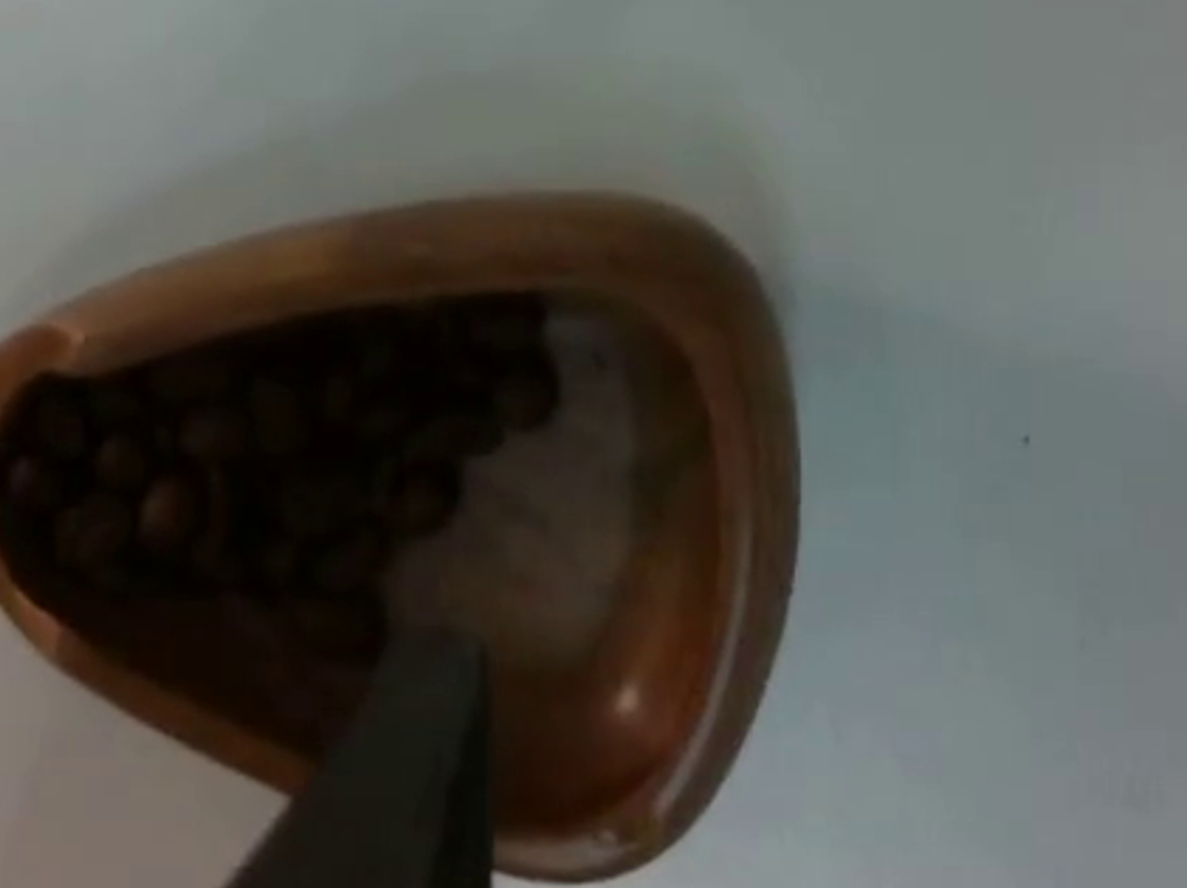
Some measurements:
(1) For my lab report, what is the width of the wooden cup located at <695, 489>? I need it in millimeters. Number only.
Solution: 85
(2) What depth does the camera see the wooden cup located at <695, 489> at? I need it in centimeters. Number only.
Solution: 19
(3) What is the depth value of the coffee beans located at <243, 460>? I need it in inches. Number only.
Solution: 8
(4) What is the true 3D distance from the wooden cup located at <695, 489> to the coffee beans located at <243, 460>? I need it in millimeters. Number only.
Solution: 51
